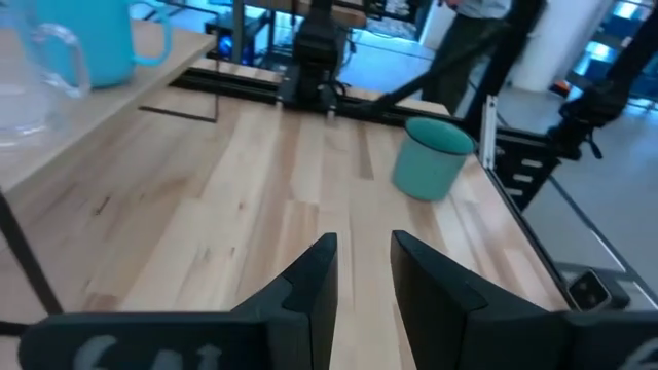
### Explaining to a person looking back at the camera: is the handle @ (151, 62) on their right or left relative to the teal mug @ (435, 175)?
Right

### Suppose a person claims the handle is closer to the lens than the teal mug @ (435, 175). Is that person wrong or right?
Right

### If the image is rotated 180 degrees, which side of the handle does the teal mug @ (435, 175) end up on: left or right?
Left

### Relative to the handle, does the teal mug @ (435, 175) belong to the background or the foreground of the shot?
The background

